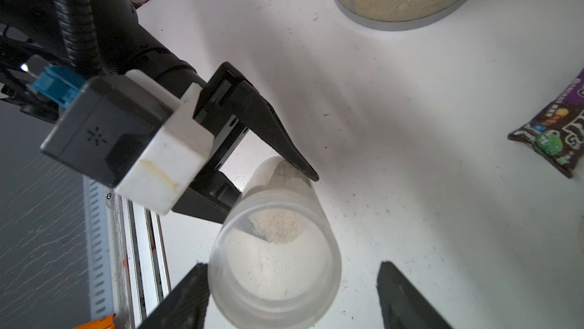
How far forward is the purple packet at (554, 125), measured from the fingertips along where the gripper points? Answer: 15.5 cm
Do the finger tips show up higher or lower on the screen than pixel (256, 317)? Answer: higher
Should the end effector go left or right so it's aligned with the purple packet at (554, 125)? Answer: right
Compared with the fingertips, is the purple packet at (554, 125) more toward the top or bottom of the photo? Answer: top
